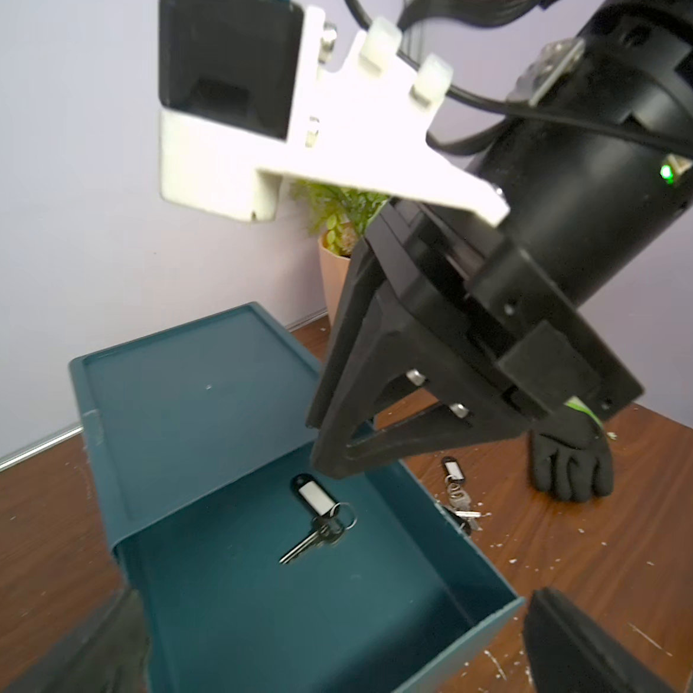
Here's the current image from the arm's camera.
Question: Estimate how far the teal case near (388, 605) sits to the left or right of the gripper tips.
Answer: right 3.8 centimetres

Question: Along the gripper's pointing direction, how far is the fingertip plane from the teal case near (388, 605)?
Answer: about 11.1 centimetres

